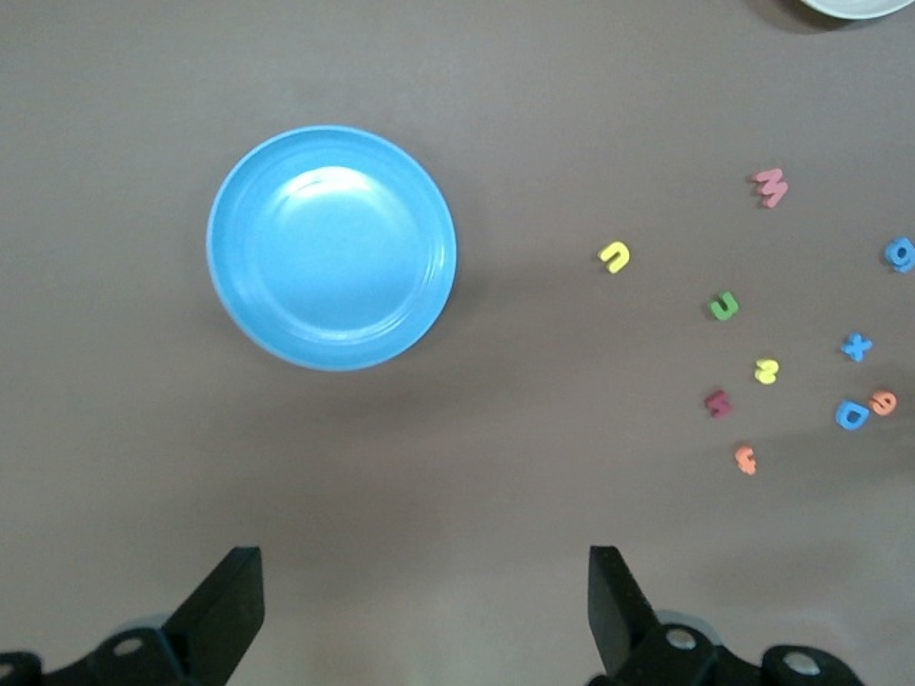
Question: Up or down, and how much, to bring the fingers in line with the blue plate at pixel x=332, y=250 in the wrist camera picture? (in cm)
Answer: Up: 12 centimeters

Question: To grab the blue plate, do I steer left or right?
Answer: Left

Question: find the forward offset of the blue plate from the fingertips along the gripper's axis
(in cm)
Answer: 31 centimeters

